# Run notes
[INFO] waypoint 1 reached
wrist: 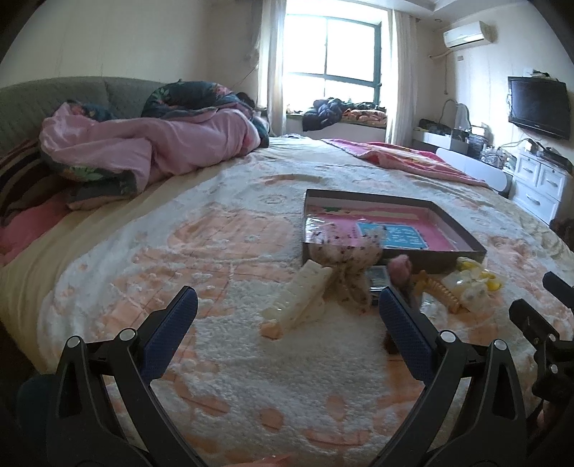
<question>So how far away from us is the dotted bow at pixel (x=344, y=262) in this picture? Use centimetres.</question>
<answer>23.0 cm.</answer>
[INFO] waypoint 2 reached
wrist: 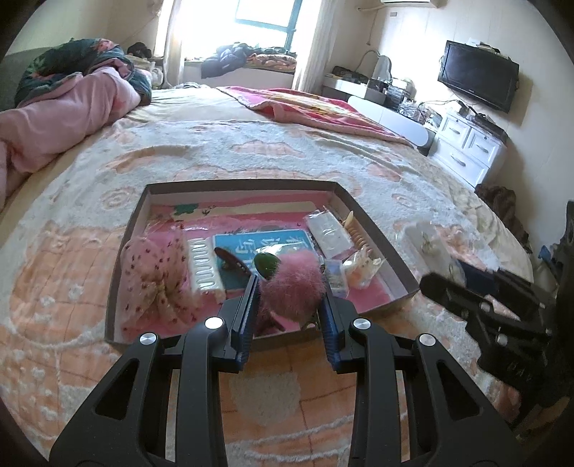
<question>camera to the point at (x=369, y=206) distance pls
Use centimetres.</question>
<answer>39.5 cm.</answer>
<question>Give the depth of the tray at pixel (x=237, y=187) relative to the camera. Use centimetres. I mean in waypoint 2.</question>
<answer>31.4 cm.</answer>
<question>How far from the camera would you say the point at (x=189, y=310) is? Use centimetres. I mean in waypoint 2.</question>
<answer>16.4 cm.</answer>
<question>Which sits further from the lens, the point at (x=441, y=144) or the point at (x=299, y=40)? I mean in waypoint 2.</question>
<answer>The point at (x=299, y=40).</answer>
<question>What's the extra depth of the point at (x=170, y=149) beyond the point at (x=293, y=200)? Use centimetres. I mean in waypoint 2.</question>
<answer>7.3 cm.</answer>
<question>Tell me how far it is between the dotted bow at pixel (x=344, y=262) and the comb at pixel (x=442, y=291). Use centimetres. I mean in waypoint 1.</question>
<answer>13.5 cm.</answer>
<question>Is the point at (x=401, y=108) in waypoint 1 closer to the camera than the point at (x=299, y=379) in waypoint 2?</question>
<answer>No.</answer>
